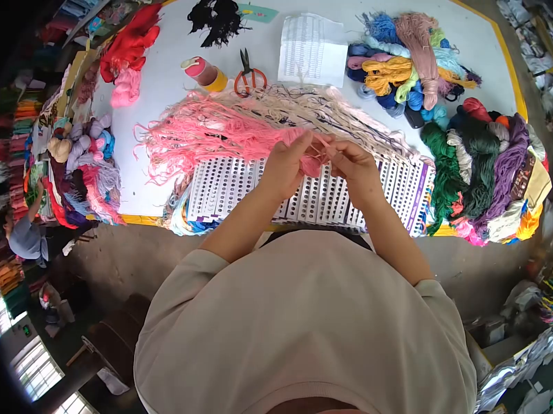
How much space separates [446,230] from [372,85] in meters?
0.576

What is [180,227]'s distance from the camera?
722 mm

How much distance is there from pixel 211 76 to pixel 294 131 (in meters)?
0.447

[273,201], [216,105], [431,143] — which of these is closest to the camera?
[273,201]

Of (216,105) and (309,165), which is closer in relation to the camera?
(309,165)

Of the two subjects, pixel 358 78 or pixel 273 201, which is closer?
pixel 273 201

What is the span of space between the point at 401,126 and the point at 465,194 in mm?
312

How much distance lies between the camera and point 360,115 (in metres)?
0.583

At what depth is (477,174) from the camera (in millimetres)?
415

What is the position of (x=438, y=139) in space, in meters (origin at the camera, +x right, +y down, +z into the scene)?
(0.485, -0.217, 0.485)

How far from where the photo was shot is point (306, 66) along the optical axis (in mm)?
575

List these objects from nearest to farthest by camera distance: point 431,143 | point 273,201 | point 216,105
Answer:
1. point 273,201
2. point 431,143
3. point 216,105

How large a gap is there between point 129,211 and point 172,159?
1.301 feet

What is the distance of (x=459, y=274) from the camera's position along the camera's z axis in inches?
50.86

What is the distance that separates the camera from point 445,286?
1.375 metres

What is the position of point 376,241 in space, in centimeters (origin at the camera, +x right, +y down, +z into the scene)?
(17.0, 5.9, 33.0)

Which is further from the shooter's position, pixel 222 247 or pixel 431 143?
pixel 431 143

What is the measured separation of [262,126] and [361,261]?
20.16 inches

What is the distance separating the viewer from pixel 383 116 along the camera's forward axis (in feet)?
1.900

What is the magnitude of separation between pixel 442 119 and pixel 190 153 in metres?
0.875

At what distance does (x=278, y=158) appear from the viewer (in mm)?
333

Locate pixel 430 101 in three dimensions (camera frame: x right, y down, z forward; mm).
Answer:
(456, -334, 459)

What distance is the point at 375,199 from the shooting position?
310 millimetres
